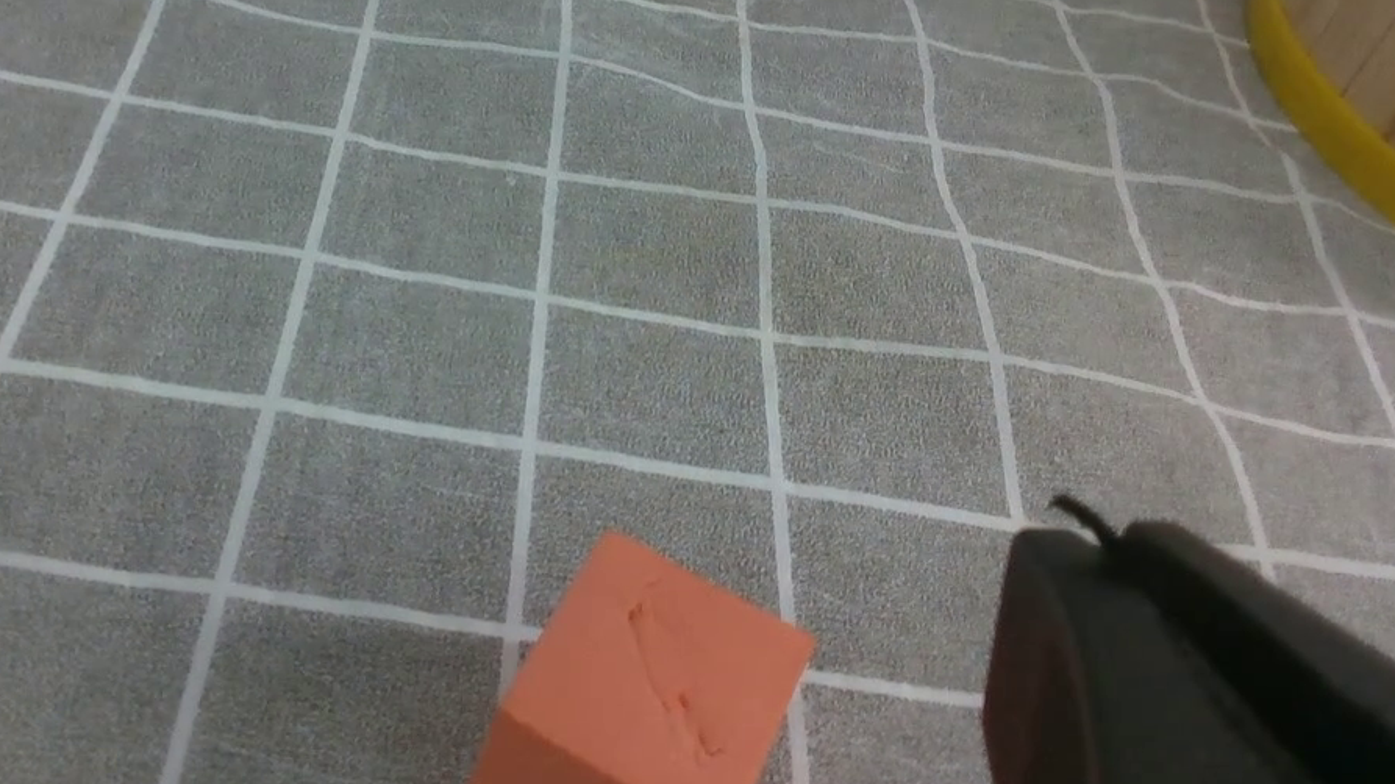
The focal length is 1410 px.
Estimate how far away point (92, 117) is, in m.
0.30
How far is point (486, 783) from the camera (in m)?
0.19
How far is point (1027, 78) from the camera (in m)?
0.39
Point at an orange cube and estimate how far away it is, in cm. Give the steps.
Position in the image: (656, 684)
Edges: (523, 670), (760, 775)
Span in pixels = √((760 - 523)² + (775 - 670)²) = 259 px
Actual span ≈ 3.4 cm
Distance from the camera = focal length · actual span / span in pixels = 1410 · 3.4 / 259 = 18.5 cm
